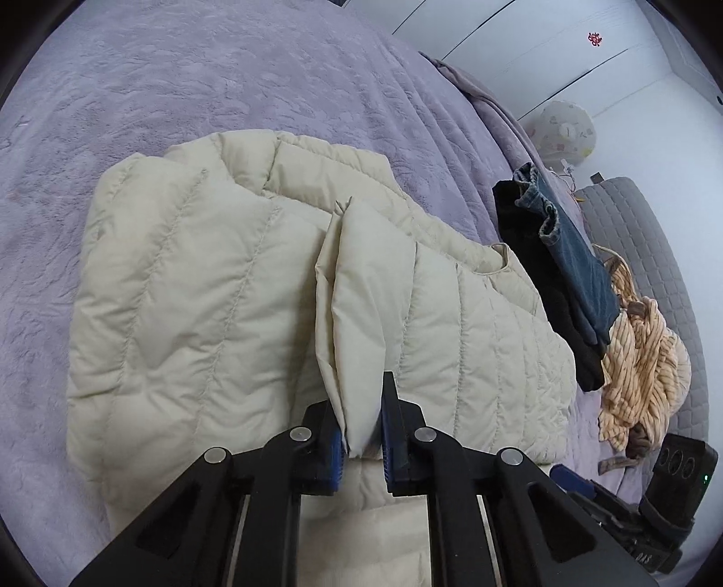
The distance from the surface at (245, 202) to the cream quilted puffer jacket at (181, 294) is 4.8 centimetres.
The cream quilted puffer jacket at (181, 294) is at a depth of 8.8 centimetres.
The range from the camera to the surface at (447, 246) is 21.1 centimetres.
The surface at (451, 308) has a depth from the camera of 15.8 centimetres.
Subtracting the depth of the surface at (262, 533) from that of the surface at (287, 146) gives 10.0 centimetres.
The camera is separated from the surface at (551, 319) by 35.8 centimetres.
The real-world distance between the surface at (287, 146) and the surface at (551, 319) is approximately 41.6 centimetres.
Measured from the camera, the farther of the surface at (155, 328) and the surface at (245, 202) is the surface at (245, 202).
